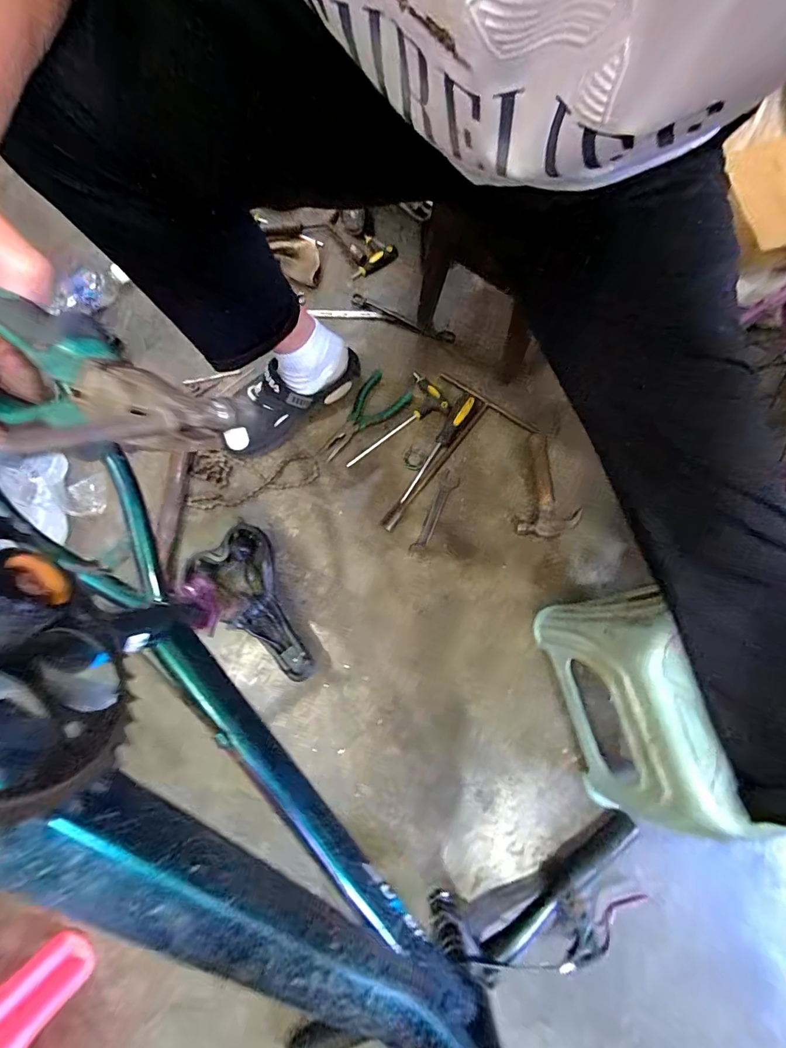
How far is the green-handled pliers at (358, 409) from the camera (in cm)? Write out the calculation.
Edge pixels: (326, 460), (413, 393)
True span across the view: about 19.3 cm
Apparent span = sqrt((413 - 326)^2 + (460 - 393)^2) = 110 px
Focal length: about 420 px
Depth = focal length * true span / apparent span = 420 * 19.3 / 110 = 73.7 cm
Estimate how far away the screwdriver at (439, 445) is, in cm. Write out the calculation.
Edge pixels: (473, 396), (400, 505)
True span across the view: about 22.2 cm
Apparent span = sqrt((473 - 400)^2 + (505 - 396)^2) = 131 px
Depth = focal length * true span / apparent span = 420 * 22.2 / 131 = 71.2 cm
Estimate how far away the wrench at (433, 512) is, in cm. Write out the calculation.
Edge pixels: (454, 471), (413, 553)
True span across the view: about 15.1 cm
Apparent span = sqrt((454 - 413)^2 + (553 - 471)^2) = 92 px
Depth = focal length * true span / apparent span = 420 * 15.1 / 92 = 68.9 cm
